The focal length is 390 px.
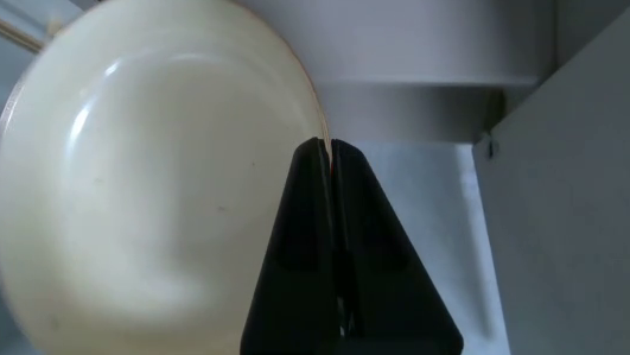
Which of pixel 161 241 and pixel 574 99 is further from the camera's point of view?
pixel 574 99

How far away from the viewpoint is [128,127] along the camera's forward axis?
17.2cm

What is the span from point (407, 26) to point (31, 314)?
0.40 metres

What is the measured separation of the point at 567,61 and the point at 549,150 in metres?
0.08

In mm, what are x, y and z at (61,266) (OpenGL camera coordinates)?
(-110, -39, -164)

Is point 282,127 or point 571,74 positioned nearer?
point 282,127

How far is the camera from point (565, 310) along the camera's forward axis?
37.0 cm

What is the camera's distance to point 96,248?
0.17 metres

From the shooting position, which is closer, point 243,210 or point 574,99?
point 243,210

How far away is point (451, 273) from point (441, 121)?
31.2cm

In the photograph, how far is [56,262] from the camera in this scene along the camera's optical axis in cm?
16.3

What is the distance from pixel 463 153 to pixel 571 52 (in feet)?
1.38

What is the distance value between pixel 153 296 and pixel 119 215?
4.0 cm

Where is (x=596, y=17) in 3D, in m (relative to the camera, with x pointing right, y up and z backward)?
(0.234, 0.134, -0.325)

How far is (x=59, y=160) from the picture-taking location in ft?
0.55

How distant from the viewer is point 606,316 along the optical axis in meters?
0.30

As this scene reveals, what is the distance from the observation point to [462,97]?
63.0 cm

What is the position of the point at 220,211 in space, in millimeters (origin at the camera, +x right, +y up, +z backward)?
(-42, -15, -170)

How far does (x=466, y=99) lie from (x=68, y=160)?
593mm

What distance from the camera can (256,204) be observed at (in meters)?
0.17

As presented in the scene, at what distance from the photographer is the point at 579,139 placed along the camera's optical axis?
318 millimetres
